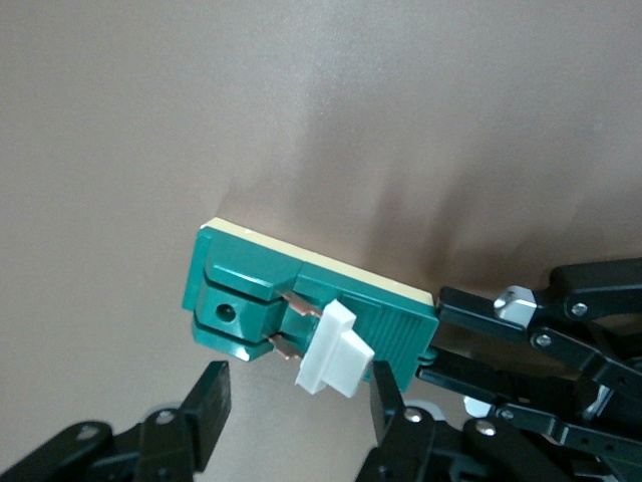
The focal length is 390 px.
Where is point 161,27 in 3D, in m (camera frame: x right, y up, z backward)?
(-0.075, 0.099, -0.177)

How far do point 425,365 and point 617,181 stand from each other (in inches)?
4.61

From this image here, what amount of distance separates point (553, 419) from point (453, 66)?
0.156 meters

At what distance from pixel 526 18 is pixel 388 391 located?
0.154 metres

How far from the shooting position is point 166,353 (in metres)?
0.231

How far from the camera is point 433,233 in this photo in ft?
0.611

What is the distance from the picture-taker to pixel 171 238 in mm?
208

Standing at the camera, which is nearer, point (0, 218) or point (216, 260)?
point (216, 260)

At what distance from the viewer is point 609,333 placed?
160 millimetres

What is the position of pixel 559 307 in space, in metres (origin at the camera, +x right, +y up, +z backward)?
(0.095, -0.026, -0.154)

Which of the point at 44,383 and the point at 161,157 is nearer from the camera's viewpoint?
the point at 161,157

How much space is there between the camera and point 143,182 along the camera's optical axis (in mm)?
201

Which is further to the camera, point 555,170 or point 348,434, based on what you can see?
point 348,434

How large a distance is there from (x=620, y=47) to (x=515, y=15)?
43 millimetres

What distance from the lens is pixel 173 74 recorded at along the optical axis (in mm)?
183

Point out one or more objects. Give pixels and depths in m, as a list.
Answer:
- white handle [336,351]: 0.154 m
- switch [251,280]: 0.156 m

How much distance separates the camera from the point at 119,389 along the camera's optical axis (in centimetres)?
24.5

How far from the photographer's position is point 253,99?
0.180 m
